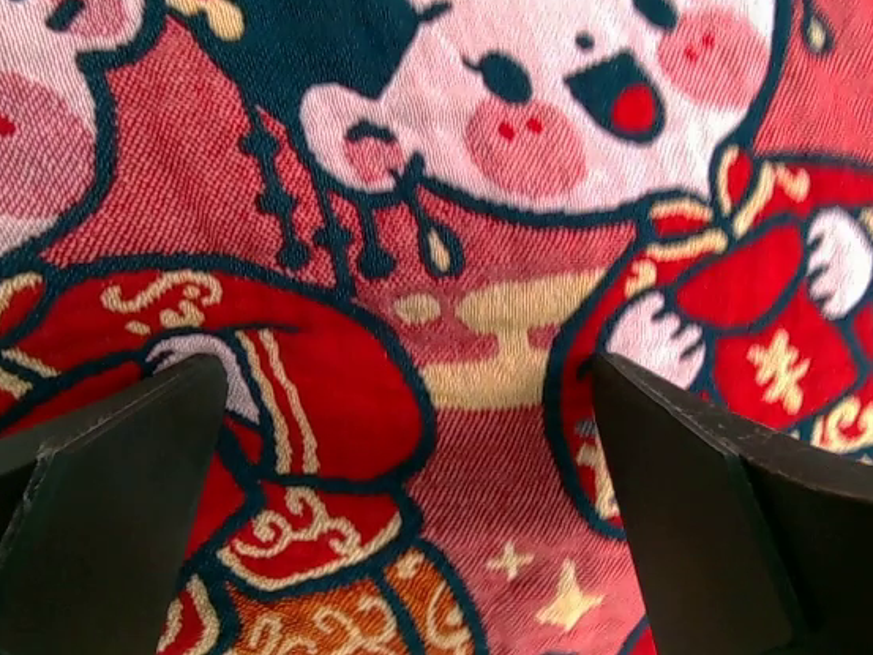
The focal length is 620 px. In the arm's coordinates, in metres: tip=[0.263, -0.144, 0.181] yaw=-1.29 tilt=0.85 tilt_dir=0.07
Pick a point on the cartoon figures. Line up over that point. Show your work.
Cartoon figures: pixel (550, 68)
Spot straight below the gripper: (404, 364)
Error right in the picture ≈ 0.035 m
Error up in the picture ≈ 0.069 m
Picture right, in the arm's axes = (cos(yaw), sin(yaw)) = (cos(-1.29), sin(-1.29)) = (0.277, -0.961)
Picture up, in the arm's axes = (-sin(yaw), cos(yaw)) = (0.961, 0.277)
Move = error right × picture right + error up × picture up = 0.035 × (0.277, -0.961) + 0.069 × (0.961, 0.277) = (0.076, -0.015) m
Target = tip + move = (0.263, -0.144) + (0.076, -0.015) = (0.339, -0.159) m
Distance to move = √(0.076² + (-0.015)²) = 0.077 m
Lined up already (within 0.02 m)? 0.077 ≥ 0.02, so no
